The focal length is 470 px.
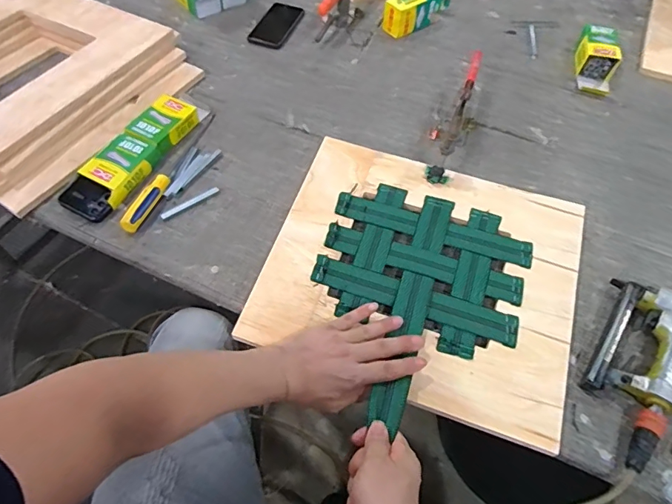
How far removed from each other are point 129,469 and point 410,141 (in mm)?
673

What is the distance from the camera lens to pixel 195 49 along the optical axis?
987mm

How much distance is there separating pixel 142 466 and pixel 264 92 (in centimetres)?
69.0

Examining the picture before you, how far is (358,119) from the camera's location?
2.907ft

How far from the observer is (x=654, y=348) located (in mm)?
645

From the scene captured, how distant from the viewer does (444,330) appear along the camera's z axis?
2.063ft

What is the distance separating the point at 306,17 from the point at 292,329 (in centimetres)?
77.9

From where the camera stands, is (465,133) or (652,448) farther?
(465,133)

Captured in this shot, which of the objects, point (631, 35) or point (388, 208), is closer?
point (388, 208)

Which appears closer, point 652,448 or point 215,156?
point 652,448

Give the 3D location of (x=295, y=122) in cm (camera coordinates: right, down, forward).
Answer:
(-7.5, -23.9, 86.0)

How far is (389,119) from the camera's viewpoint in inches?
35.00

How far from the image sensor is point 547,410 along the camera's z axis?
0.575m

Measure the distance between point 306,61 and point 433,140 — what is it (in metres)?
0.341

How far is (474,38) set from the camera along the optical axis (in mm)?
1039

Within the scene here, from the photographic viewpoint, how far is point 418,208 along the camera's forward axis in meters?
0.751

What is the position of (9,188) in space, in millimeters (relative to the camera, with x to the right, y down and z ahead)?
(-518, -100, 712)

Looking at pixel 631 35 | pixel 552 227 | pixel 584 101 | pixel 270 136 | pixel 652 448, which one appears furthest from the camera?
pixel 631 35

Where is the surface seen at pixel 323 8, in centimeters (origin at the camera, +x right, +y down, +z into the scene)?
(-2.7, -51.0, 97.7)

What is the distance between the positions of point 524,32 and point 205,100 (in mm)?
719

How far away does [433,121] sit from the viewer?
88.8cm

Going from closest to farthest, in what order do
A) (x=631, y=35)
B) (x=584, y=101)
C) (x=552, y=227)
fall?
(x=552, y=227) → (x=584, y=101) → (x=631, y=35)

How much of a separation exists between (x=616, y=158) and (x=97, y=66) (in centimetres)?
95.6
